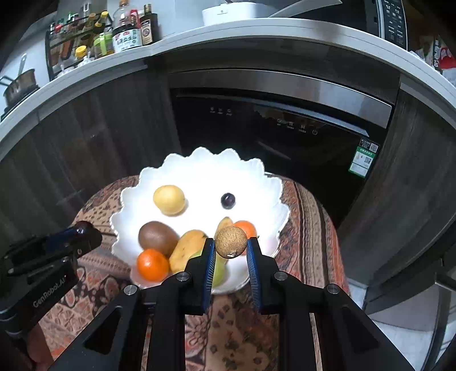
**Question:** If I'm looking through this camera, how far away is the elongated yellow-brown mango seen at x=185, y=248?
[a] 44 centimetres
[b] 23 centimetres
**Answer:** b

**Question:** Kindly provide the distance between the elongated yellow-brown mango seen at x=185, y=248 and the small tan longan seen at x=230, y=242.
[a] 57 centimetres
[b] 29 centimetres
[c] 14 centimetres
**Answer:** c

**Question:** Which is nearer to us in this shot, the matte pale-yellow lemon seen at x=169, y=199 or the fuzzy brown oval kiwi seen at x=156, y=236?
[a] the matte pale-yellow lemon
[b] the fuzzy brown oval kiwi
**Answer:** b

